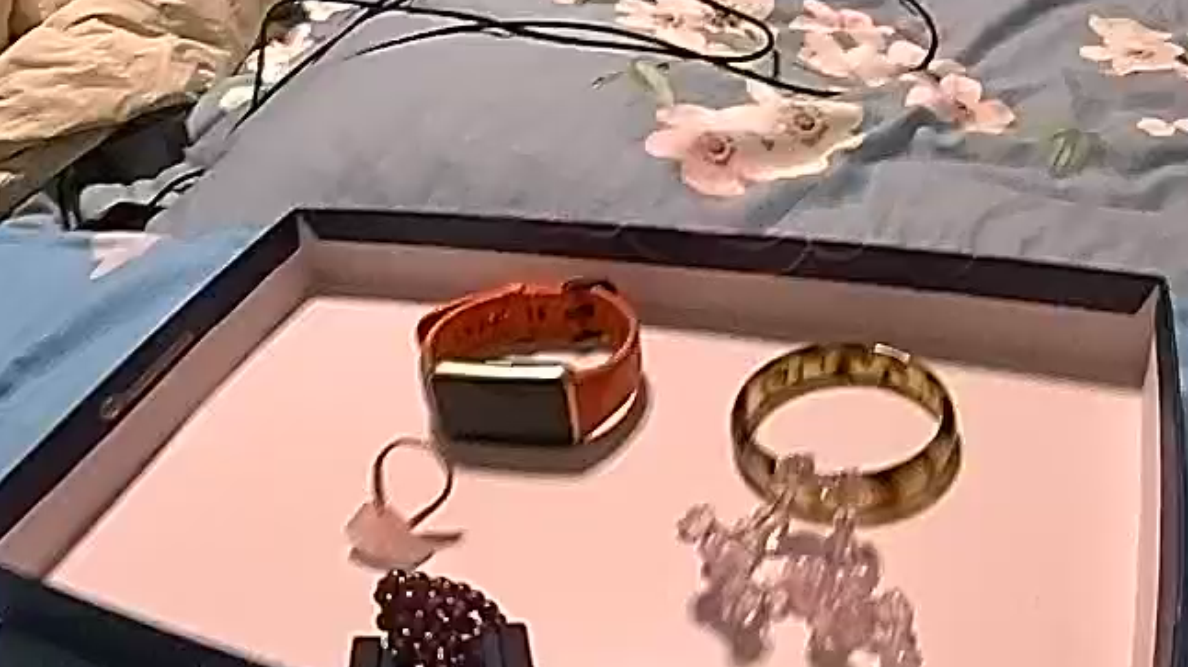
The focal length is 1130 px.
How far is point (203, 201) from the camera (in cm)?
65.0
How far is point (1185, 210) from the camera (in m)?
0.52
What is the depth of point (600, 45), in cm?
66.8
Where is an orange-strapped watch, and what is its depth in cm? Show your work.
Pixel: (559, 377)
Edge pixels: (423, 372), (640, 358)
Apparent size = sqrt((640 - 423)^2 + (372 - 358)^2) = 217 px
Actual size ≈ 6.1 cm
Distance from the camera = focal length * actual size / apparent size = 1130 * 6.1 / 217 = 31.8 cm
